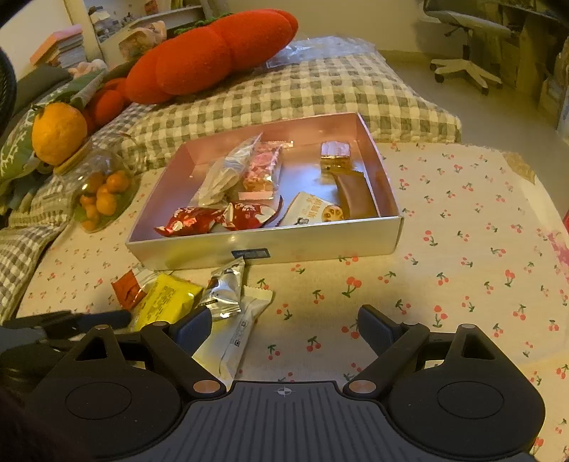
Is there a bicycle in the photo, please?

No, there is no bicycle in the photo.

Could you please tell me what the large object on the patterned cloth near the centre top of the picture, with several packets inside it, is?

It is an open box.

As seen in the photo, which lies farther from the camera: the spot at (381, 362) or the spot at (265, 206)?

The spot at (265, 206) lies farther out.

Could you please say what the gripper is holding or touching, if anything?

Nothing that can be clearly seen.

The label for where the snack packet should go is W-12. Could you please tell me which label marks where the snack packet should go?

The snack packet should go to W-12.

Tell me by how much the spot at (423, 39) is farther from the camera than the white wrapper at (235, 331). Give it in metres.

The spot at (423, 39) is farther by 1.187 meters.

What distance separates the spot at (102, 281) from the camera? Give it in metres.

It's about 0.283 meters away.

